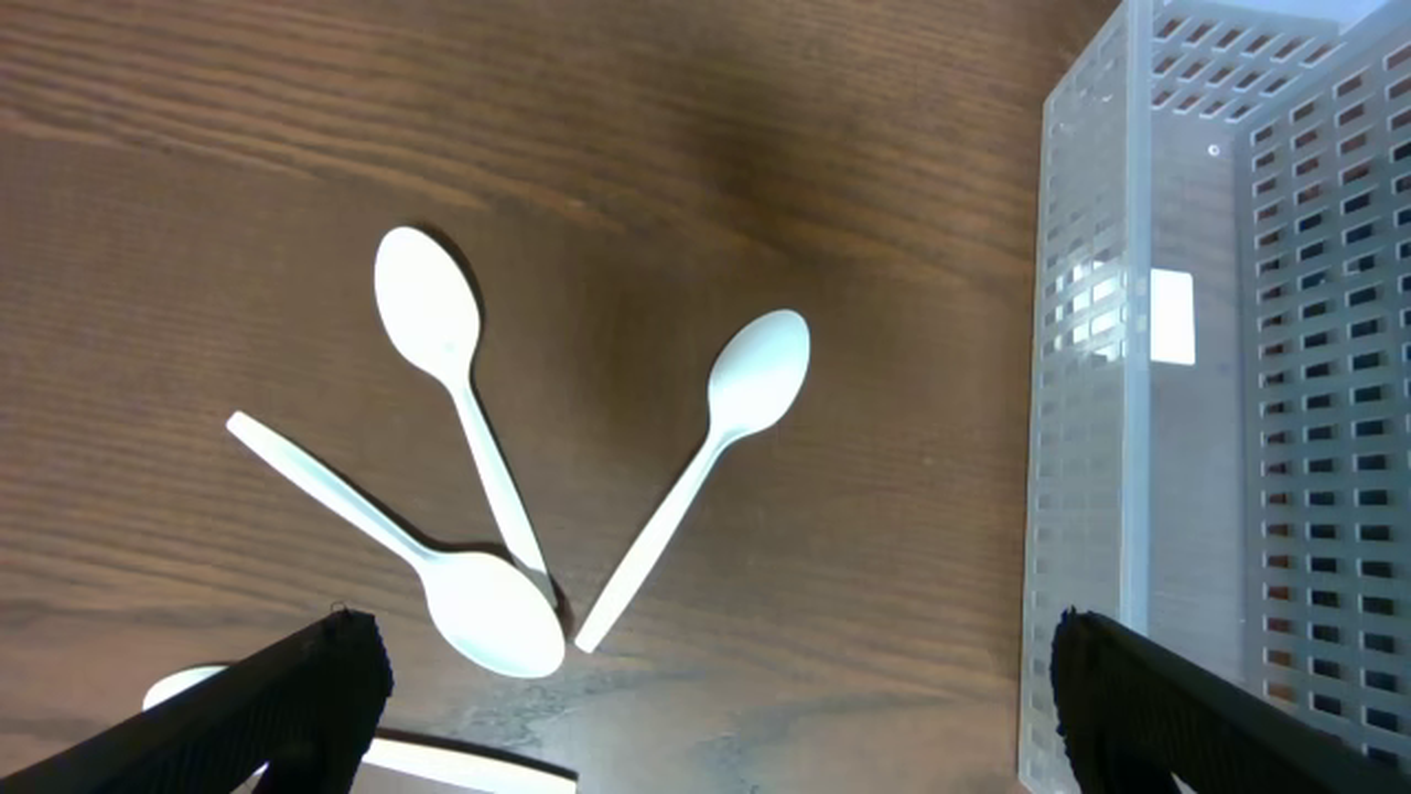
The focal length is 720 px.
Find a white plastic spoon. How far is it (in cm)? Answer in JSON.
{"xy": [761, 365], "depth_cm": 31.4}
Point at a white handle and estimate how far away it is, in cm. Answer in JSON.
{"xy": [649, 543], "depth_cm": 30.1}
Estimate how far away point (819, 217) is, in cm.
33.1
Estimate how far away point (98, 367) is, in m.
0.291
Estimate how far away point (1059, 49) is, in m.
0.358
